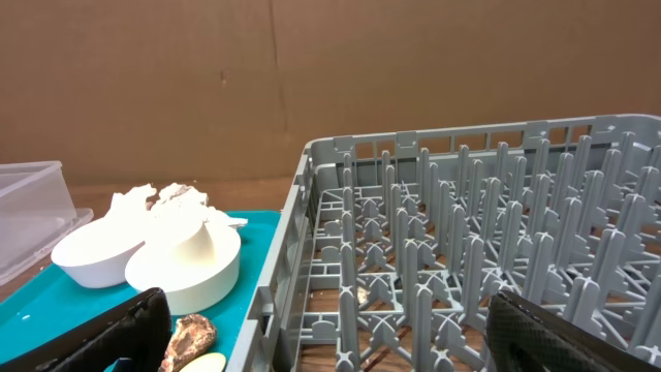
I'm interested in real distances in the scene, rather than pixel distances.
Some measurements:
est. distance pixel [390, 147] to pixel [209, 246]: 30.4cm
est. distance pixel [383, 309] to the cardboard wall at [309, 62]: 40.4cm
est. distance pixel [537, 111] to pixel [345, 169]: 34.4cm
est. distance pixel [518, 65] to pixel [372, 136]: 26.5cm
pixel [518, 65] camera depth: 52.0cm
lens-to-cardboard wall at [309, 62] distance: 55.2cm
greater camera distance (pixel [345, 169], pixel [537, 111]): pixel [537, 111]
